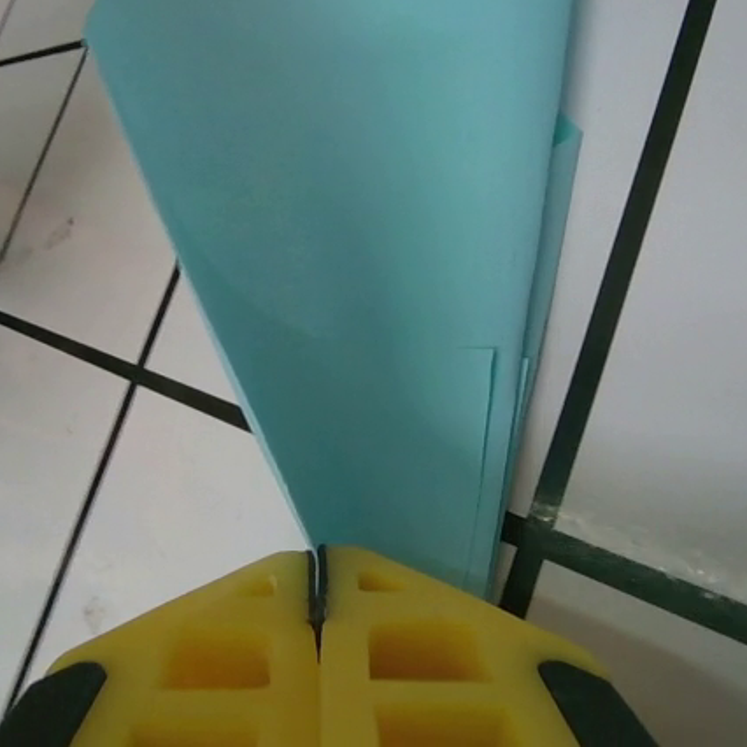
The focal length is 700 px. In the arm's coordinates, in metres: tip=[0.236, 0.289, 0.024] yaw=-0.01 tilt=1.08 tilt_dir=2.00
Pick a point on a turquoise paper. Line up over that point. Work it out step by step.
Turquoise paper: at (334, 90)
Where the gripper would land: (386, 598)
Offset right in the picture ≈ -0.001 m
Offset up in the picture ≈ 0.100 m
Picture right, in the arm's axes = (cos(yaw), sin(yaw)) = (cos(-0.01), sin(-0.01)) = (1.000, -0.010)
Picture up, in the arm's axes = (-sin(yaw), cos(yaw)) = (0.010, 1.000)
Move = offset right · picture right + offset up · picture up = -0.001 · (1.000, -0.010) + 0.100 · (0.010, 1.000) = (0.000, 0.100) m
Target = tip + move = (0.236, 0.289) + (0.000, 0.100) = (0.236, 0.389) m
Distance to move = √(0.000² + 0.100²) = 0.100 m
Lined up already (within 0.02 m)? 0.100 ≥ 0.02, so no
